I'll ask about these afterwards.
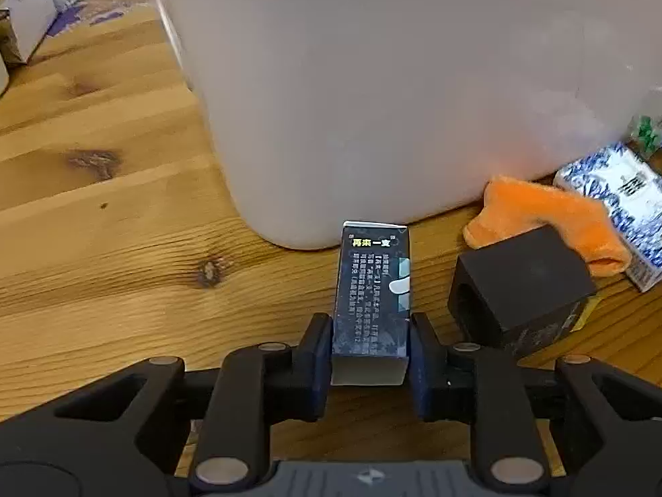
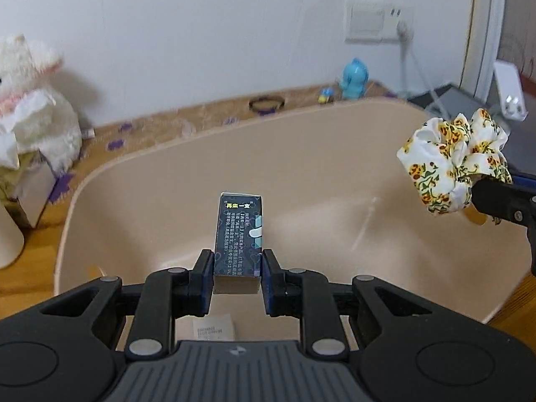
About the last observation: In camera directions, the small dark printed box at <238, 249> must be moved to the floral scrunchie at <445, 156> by 95 millimetres right, 43 millimetres up and 24 millimetres back.
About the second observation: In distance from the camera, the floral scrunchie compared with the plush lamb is closer.
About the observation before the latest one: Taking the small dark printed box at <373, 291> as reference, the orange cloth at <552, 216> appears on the right side in the photo.
